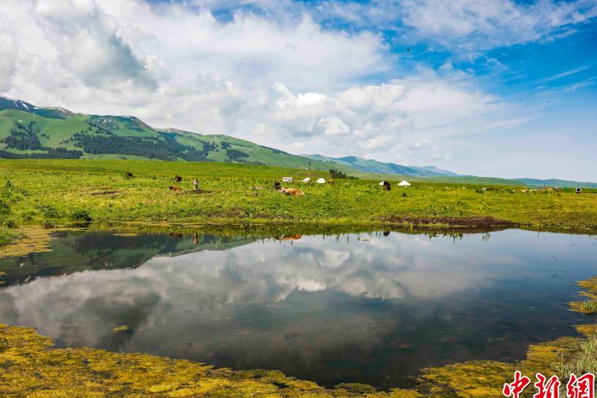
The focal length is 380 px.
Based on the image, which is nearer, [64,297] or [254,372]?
[254,372]

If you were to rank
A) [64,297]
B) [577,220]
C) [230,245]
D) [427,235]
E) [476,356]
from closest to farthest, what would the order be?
[476,356]
[64,297]
[230,245]
[427,235]
[577,220]

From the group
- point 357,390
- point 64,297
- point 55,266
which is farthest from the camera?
point 55,266

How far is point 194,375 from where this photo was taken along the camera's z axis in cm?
1066

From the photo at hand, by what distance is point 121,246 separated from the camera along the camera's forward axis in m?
29.9

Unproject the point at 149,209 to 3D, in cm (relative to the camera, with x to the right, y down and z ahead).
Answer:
(-2038, 147, 5080)

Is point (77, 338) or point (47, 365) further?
point (77, 338)

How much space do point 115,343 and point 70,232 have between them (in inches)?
1132

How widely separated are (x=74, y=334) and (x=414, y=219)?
41938 millimetres

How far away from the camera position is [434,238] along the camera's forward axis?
38.0 meters

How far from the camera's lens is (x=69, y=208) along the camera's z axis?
4903 centimetres

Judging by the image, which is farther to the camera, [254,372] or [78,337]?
[78,337]

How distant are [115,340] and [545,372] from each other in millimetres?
13865

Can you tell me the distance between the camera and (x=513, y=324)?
1560 centimetres

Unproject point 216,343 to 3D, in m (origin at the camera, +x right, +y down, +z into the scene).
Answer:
(-2.86, 5.08, 12.98)

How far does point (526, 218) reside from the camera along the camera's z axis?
52171 mm

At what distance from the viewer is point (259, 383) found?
33.8 ft

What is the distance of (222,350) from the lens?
1245 centimetres

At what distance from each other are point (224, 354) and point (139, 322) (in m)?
4.71

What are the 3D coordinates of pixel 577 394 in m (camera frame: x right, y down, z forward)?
(6.41, 4.51, 8.82)

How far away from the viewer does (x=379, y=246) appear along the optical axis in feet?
107

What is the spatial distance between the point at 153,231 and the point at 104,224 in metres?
8.51

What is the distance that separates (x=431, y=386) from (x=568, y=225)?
158 ft
